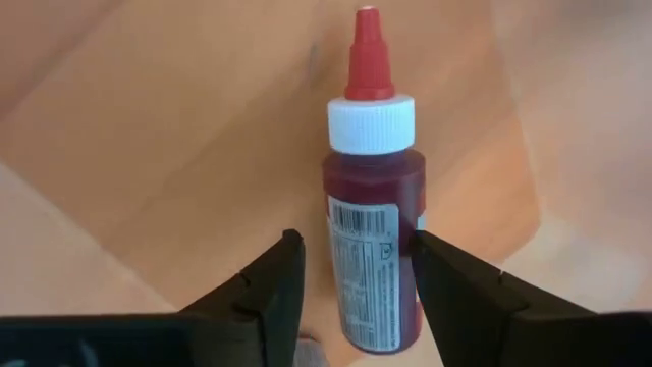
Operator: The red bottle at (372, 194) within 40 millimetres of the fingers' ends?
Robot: yes
